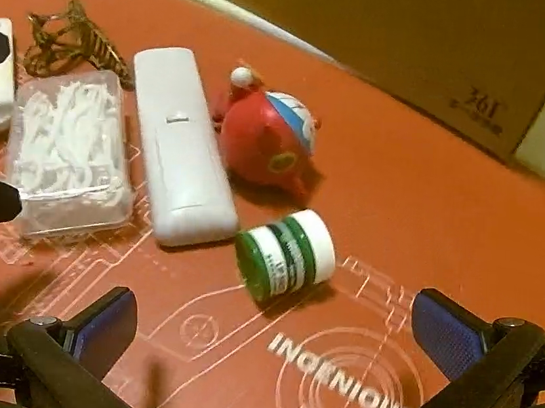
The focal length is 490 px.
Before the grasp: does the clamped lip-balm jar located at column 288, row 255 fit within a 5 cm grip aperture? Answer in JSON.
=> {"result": true}
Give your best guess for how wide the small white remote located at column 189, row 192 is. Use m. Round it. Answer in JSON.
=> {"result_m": 0.04}
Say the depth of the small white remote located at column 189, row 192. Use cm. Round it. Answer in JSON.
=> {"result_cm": 21}
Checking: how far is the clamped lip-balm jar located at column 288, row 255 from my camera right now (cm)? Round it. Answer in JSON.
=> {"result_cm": 19}
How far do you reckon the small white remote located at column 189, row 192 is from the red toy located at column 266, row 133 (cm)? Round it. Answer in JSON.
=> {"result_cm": 4}
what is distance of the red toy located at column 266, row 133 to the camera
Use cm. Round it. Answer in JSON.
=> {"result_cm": 21}
